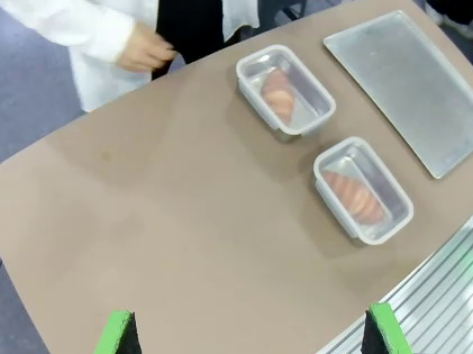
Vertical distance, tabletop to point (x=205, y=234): 0.0 centimetres
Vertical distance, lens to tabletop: 67.5 centimetres
